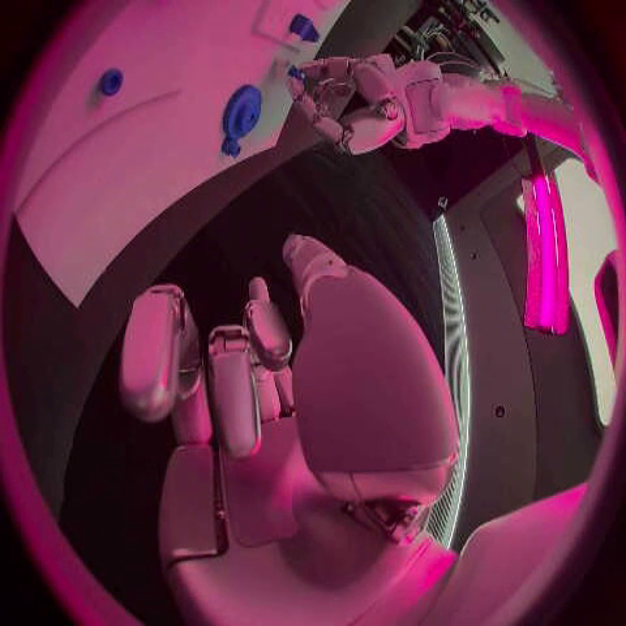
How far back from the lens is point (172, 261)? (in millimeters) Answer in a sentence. From the look of it, point (172, 261) is 230 mm from the camera.
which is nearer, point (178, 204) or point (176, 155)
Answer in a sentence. Of point (178, 204) and point (176, 155), the one in front from the camera's view is point (176, 155).
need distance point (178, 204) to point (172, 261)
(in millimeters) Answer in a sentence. The distance separating point (178, 204) and point (172, 261) is roughly 89 mm.
